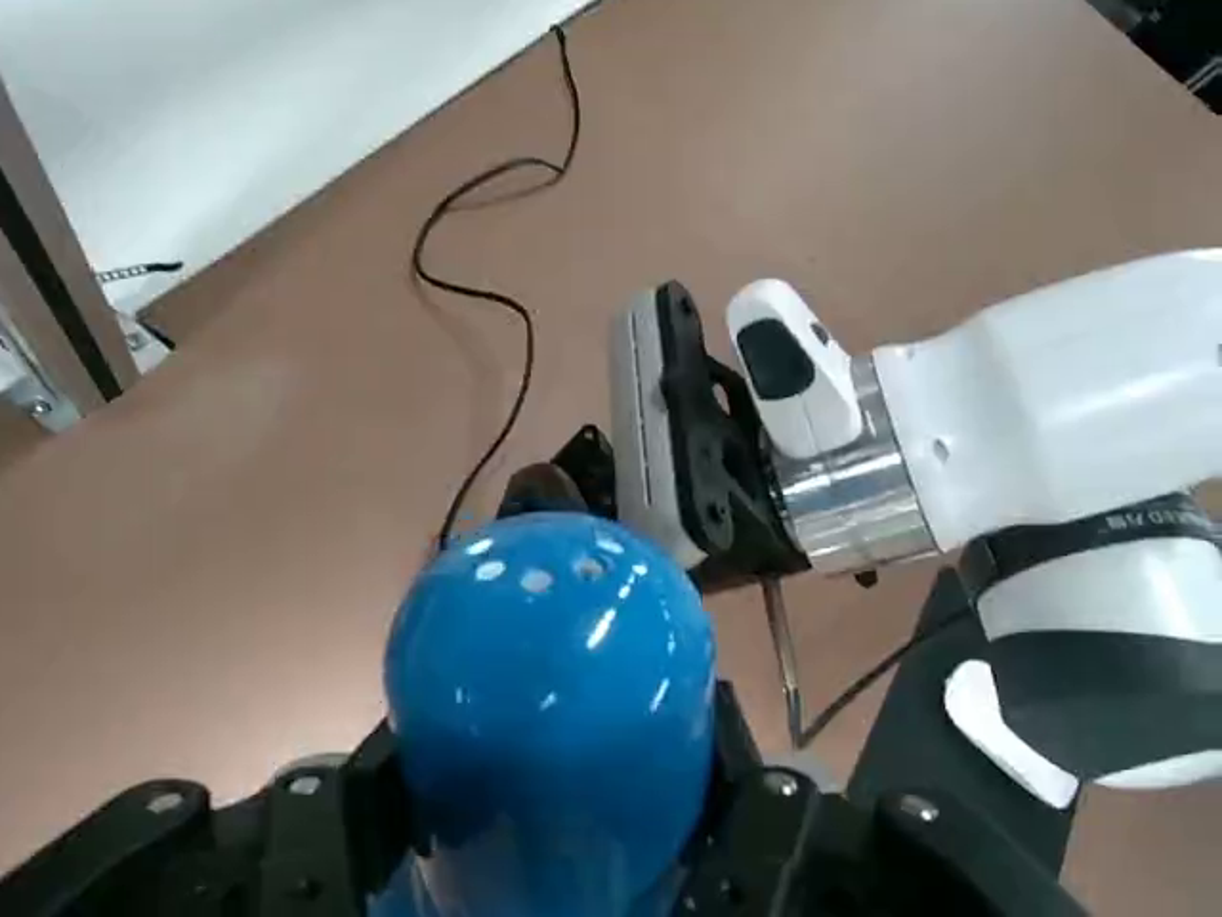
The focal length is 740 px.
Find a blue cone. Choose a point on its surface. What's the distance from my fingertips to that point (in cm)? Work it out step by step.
Where the fingertips would meet: at (575, 709), depth ≈ 15.6 cm
Blue cone: at (552, 673), depth ≈ 10.6 cm
Forward = object depth − fingertip depth = 10.6 − 15.6 = -5.0 cm
Right of the fingertips ≈ -0.1 cm
Down from the fingertips ≈ -2.1 cm
Distance = √(forward² + right² + down²) = √((-5.0)² + (-0.1)² + (-2.1)²) = 5.4 cm
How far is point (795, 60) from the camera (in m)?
0.75
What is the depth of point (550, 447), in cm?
48.9
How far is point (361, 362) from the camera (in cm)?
46.9
